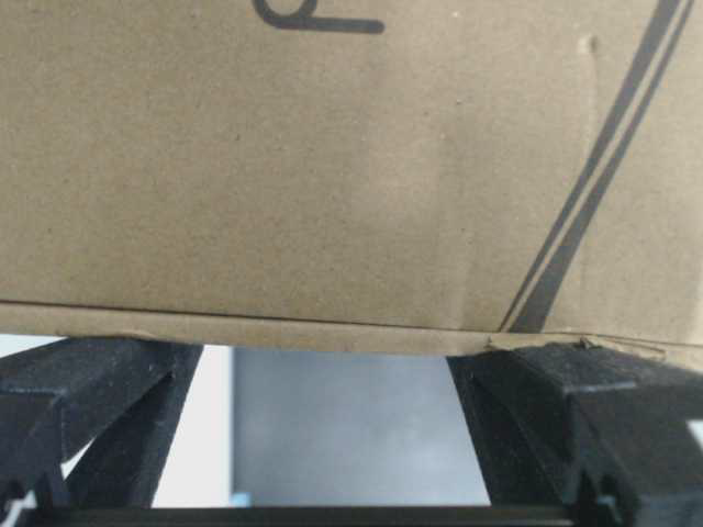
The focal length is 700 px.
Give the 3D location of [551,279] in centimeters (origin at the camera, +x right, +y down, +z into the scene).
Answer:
(3.6, 0.3, 11.7)

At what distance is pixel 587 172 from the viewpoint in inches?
4.51

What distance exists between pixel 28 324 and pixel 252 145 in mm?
48

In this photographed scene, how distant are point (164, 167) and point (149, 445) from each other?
0.168 feet

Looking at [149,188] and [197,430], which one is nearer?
[149,188]

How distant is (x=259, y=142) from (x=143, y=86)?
20mm

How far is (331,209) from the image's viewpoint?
0.114 m

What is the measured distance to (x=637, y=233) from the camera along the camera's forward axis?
0.116 meters

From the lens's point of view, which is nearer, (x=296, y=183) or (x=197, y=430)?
(x=296, y=183)

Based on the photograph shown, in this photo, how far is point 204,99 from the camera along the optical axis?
4.37 inches

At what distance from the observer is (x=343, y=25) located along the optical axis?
109 mm

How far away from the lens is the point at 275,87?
0.111 m

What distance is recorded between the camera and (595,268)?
0.385ft

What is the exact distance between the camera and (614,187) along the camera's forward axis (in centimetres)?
11.5

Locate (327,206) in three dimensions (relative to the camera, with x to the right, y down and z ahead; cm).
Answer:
(-0.2, -0.9, 11.4)

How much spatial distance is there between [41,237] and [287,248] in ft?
0.132

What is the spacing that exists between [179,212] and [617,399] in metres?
0.071

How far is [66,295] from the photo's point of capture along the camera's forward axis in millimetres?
115

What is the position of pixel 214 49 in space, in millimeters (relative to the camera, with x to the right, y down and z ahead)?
(-20, -33, 110)

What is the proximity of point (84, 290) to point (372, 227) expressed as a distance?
0.049m

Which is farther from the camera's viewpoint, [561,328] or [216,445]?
[216,445]
